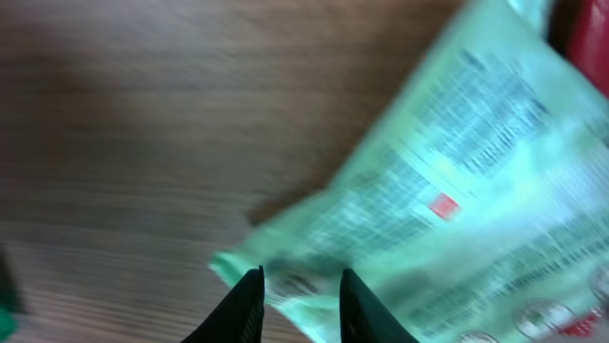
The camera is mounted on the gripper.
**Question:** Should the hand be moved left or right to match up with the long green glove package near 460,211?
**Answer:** Right.

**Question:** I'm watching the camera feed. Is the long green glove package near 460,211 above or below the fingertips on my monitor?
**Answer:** Above.

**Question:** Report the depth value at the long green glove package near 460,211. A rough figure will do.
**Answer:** ~9 cm.

